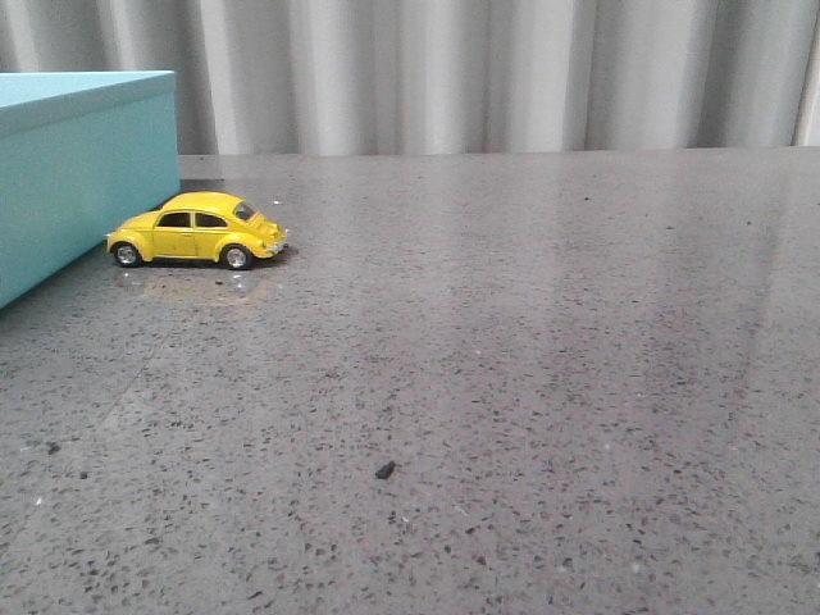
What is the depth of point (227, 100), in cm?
70.8
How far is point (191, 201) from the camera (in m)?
0.38
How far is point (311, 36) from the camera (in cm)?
69.5
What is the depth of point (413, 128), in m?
0.77
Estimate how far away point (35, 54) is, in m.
0.69
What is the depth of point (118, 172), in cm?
45.1
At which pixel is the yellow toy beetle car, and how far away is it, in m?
(223, 227), 0.379 m
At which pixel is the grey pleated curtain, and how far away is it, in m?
(251, 76), 0.716 m
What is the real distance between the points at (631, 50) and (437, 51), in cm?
23.0
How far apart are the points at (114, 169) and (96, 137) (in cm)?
3.3
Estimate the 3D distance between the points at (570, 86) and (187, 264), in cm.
49.6
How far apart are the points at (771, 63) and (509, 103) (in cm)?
28.4
